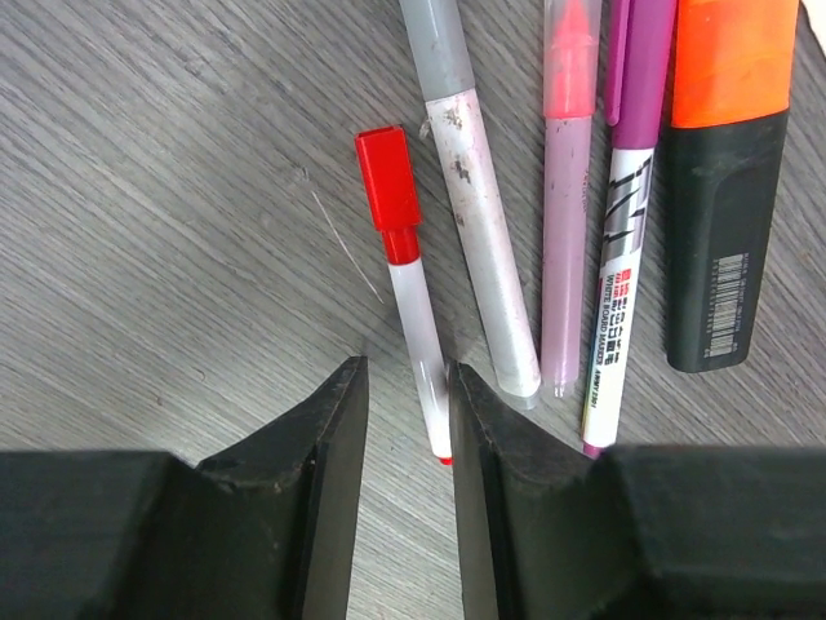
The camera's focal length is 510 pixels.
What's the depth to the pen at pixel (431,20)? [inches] 4.4 in
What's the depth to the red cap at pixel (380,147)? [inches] 4.8 in
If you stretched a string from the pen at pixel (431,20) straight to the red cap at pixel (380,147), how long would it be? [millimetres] 30 mm
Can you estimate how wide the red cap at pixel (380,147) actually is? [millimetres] 12 mm
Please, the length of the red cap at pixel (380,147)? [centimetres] 3.4 cm
